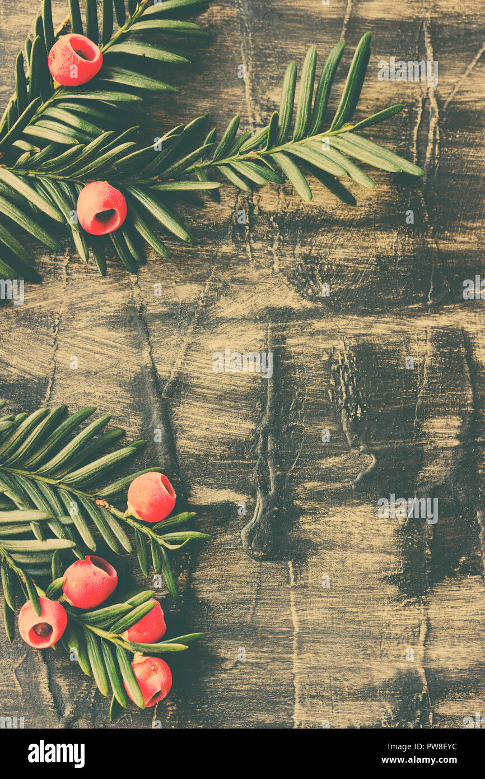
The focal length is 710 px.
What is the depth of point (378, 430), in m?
0.152
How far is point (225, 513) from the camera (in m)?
0.152
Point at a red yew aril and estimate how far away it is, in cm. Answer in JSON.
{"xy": [74, 60], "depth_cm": 13.9}
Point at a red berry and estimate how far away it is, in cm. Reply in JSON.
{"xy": [151, 497], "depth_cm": 14.2}
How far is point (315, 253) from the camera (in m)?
0.152
